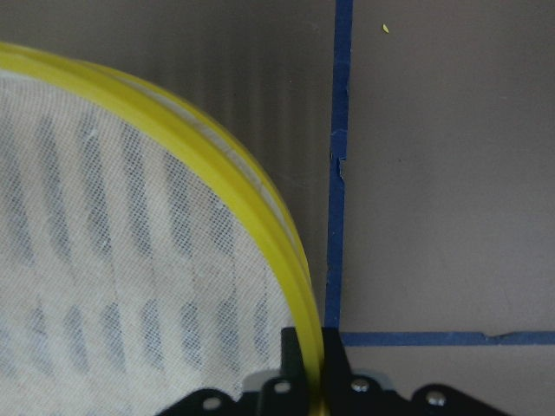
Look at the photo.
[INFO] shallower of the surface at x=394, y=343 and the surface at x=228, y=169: surface at x=228, y=169
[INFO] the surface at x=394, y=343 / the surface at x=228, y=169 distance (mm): 199
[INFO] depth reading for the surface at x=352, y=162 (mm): 252
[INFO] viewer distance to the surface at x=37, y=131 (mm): 180
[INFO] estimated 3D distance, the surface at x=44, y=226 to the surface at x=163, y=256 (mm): 62
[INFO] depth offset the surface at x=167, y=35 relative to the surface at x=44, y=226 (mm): 39
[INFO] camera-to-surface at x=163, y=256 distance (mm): 196
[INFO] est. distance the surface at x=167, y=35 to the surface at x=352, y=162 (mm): 135
